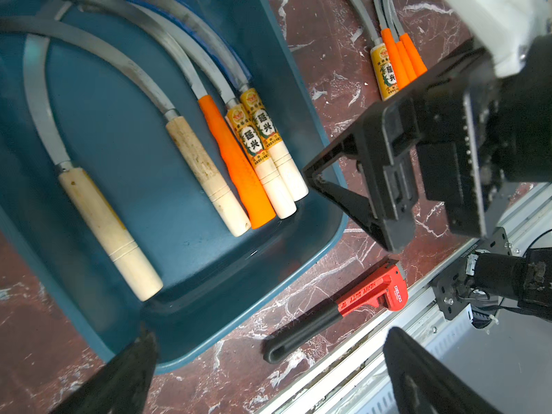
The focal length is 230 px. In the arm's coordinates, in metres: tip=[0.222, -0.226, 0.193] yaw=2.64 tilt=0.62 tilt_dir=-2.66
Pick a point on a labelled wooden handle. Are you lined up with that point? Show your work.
Labelled wooden handle: pixel (121, 247)
Where the gripper would land if it went straight down: (213, 261)
Gap right in the image ≈ -0.084 m
Gap up in the image ≈ 0.020 m
Image right, in the arm's axes = (cos(yaw), sin(yaw)) = (cos(2.64), sin(2.64)) = (-0.877, 0.481)
Image up, in the arm's axes = (-sin(yaw), cos(yaw)) = (-0.481, -0.877)
Move = gap right × image right + gap up × image up = -0.084 × (-0.877, 0.481) + 0.020 × (-0.481, -0.877) = (0.064, -0.058) m
Goal = tip + move = (0.222, -0.226) + (0.064, -0.058) = (0.286, -0.284) m
Length of the move = √(0.064² + (-0.058)²) = 0.086 m
Lined up (within 0.02 m)? 0.086 ≥ 0.02, so no
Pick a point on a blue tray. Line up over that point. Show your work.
Blue tray: pixel (222, 273)
Where the gripper would land if it went straight down: (213, 261)
Gap right in the image ≈ 0.010 m
Gap up in the image ≈ -0.012 m
Image right, in the arm's axes = (cos(yaw), sin(yaw)) = (cos(2.64), sin(2.64)) = (-0.877, 0.481)
Image up, in the arm's axes = (-sin(yaw), cos(yaw)) = (-0.481, -0.877)
Move = gap right × image right + gap up × image up = 0.010 × (-0.877, 0.481) + (-0.012) × (-0.481, -0.877) = (-0.003, 0.015) m
Goal = tip + move = (0.222, -0.226) + (-0.003, 0.015) = (0.219, -0.211) m
Length of the move = √((-0.003)² + 0.015²) = 0.015 m
Already lined up (within 0.02 m)? 0.015 < 0.02, so yes
